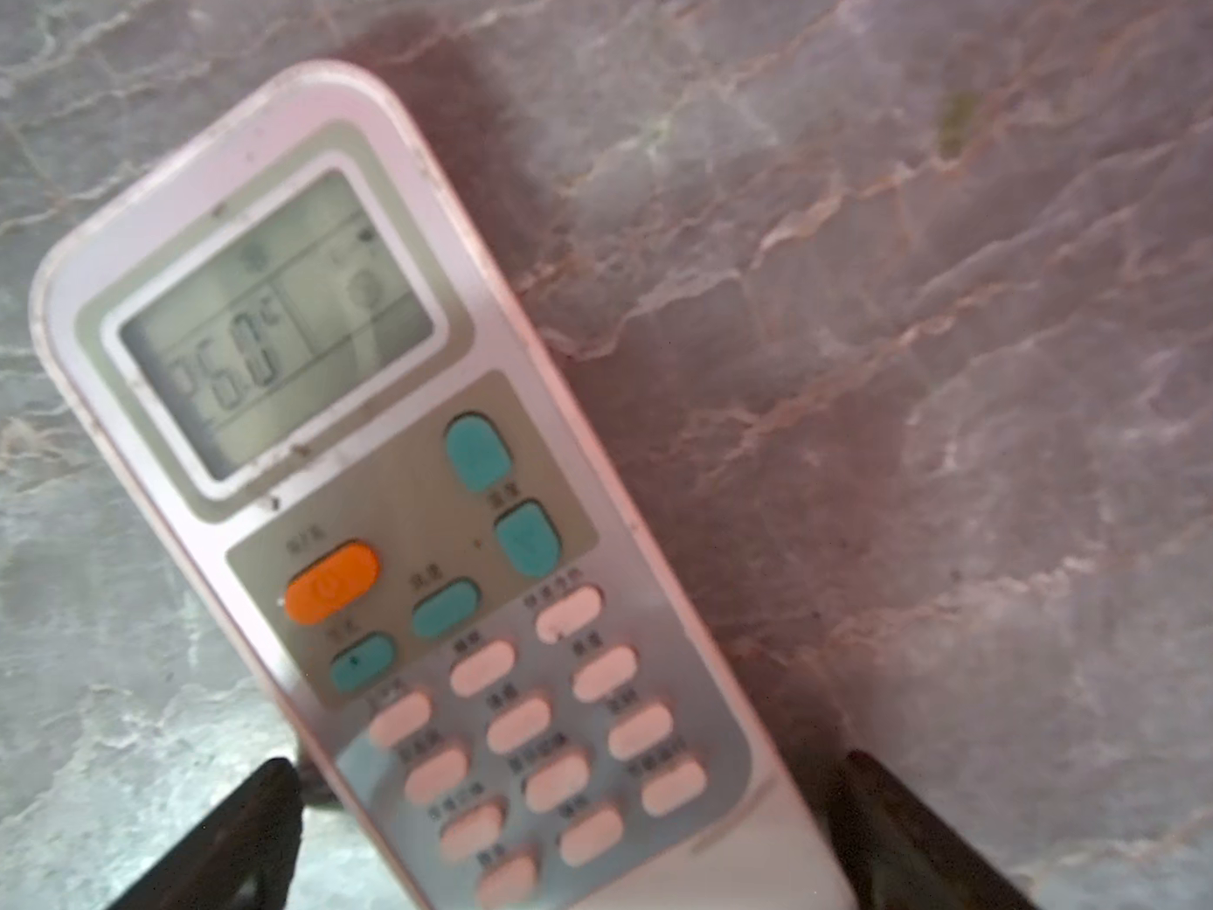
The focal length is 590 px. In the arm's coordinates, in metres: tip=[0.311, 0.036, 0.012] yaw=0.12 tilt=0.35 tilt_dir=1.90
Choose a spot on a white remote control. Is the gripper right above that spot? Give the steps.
White remote control: pixel (399, 512)
Going straight down, the gripper lands at: (549, 795)
Error right in the picture ≈ -0.019 m
Error up in the picture ≈ 0.046 m
Picture right, in the arm's axes = (cos(yaw), sin(yaw)) = (cos(0.12), sin(0.12)) = (0.993, 0.120)
Picture up, in the arm's axes = (-sin(yaw), cos(yaw)) = (-0.120, 0.993)
Move = error right * picture right + error up * picture up = -0.019 * (0.993, 0.120) + 0.046 * (-0.120, 0.993) = (-0.024, 0.043) m
New position = tip + move = (0.311, 0.036) + (-0.024, 0.043) = (0.287, 0.079) m
Length of the move = sqrt((-0.024)^2 + 0.043^2) = 0.049 m
Lined up (within 0.02 m)? 0.049 >= 0.02, so no
